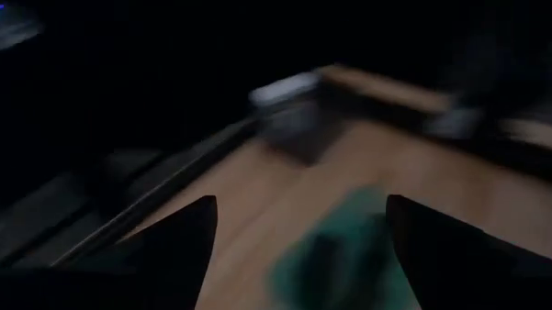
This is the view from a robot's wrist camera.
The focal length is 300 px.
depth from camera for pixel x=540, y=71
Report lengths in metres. 0.426 metres
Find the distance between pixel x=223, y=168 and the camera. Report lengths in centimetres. 52.7 centimetres
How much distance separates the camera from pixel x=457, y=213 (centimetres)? 43.7 centimetres
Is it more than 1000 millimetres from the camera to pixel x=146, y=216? no
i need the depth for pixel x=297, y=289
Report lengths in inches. 11.4 inches
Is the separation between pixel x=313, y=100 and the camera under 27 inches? yes
